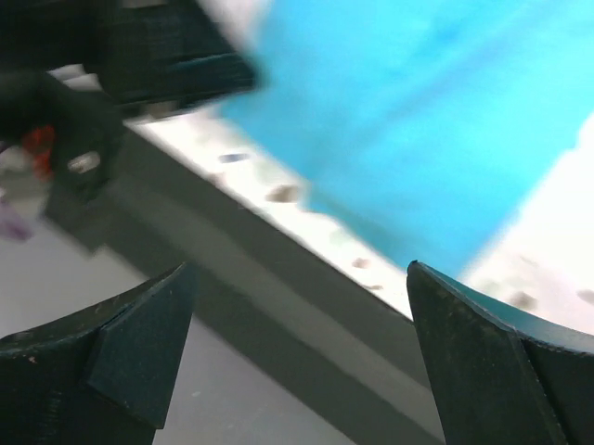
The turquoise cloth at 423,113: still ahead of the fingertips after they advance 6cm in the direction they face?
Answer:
yes
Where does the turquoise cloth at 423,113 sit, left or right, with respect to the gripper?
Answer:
right
